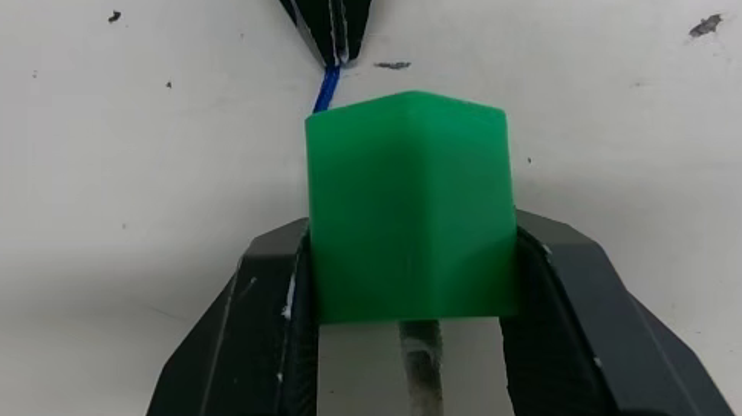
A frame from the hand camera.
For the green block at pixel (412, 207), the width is 0.03 m.
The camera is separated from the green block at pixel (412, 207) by 0.08 m.
